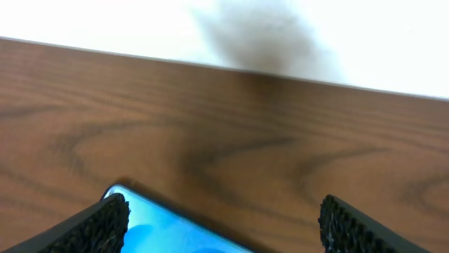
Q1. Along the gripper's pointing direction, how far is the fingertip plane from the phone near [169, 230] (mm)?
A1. 48 millimetres.

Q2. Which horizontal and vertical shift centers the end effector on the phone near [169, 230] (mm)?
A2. 42 millimetres to the left, 73 millimetres down.

